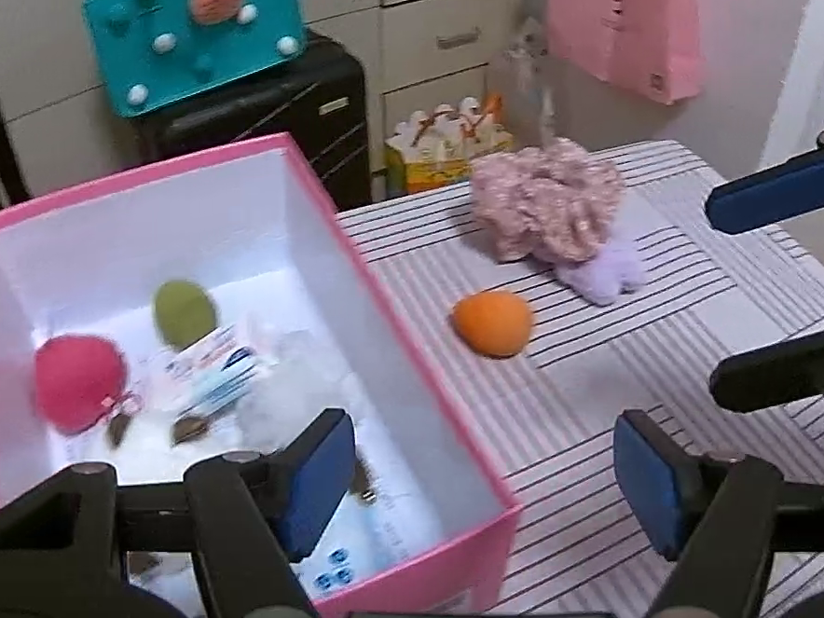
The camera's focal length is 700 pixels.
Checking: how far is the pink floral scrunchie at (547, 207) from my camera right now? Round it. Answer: 18in
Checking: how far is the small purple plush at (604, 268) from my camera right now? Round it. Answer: 19in
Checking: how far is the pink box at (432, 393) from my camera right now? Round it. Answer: 11in
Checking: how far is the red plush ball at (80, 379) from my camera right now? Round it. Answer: 14in
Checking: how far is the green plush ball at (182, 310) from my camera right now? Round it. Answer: 16in
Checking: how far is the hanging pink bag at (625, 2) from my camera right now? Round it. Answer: 42in
